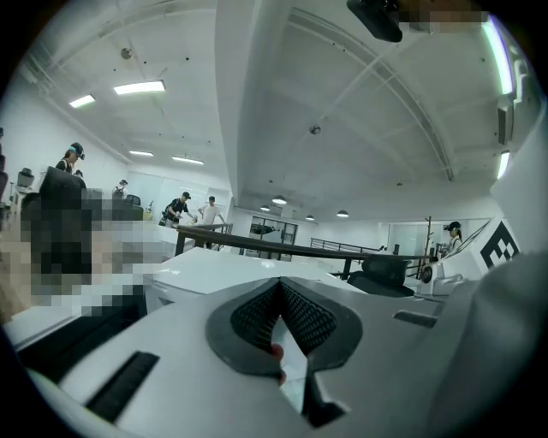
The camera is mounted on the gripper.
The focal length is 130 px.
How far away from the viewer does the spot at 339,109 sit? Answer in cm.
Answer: 191.1 cm.
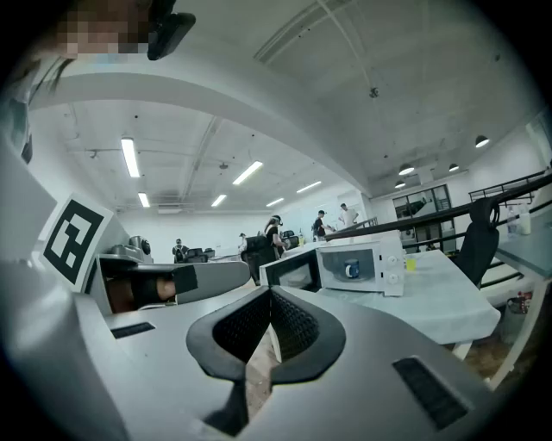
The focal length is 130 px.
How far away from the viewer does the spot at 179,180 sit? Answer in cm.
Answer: 366.2 cm.
